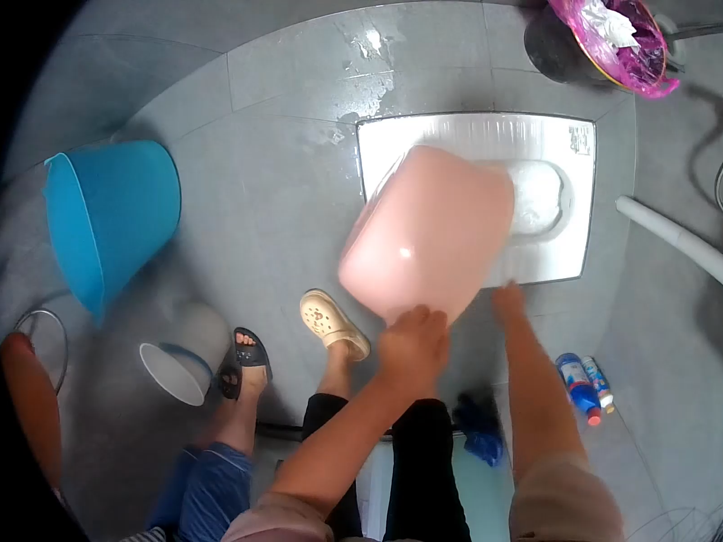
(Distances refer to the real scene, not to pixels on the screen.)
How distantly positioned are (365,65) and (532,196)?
0.531 metres

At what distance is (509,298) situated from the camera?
1.354 feet

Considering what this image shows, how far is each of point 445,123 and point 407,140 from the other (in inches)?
3.53

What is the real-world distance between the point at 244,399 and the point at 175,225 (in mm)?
554

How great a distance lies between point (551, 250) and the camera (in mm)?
585

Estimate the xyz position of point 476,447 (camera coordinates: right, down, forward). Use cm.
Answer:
(34.5, 58.4, 71.5)

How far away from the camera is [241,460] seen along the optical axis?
575mm

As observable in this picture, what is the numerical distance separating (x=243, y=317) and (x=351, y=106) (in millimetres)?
665

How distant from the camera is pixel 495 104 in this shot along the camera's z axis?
18.01 inches

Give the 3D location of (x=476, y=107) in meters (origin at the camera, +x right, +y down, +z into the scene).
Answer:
(0.223, -0.345, 0.469)

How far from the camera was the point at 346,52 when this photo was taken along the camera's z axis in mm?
459

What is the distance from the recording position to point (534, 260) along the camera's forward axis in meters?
0.604

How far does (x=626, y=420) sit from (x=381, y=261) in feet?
2.887

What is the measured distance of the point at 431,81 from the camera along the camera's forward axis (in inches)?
18.08

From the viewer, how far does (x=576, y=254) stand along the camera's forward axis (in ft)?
1.879

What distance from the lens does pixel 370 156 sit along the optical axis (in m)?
0.564

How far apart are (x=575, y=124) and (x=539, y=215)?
272 millimetres

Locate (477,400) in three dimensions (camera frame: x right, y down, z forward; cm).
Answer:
(37.1, 44.1, 79.9)
